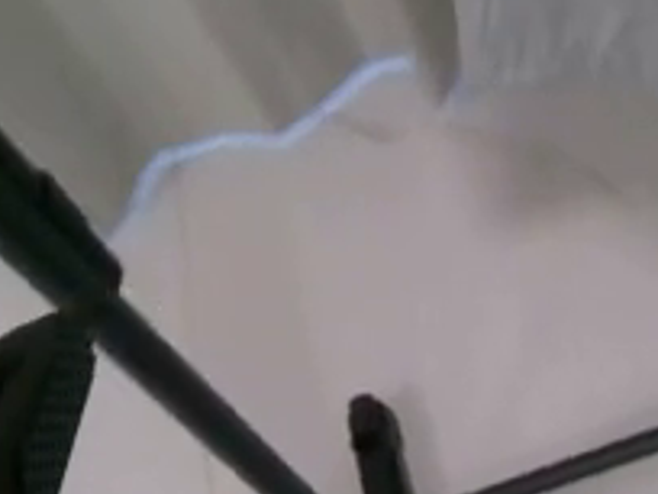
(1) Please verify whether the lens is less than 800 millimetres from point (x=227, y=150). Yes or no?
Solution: no
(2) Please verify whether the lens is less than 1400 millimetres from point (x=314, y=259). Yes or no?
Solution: yes
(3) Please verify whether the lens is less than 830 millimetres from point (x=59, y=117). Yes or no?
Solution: no
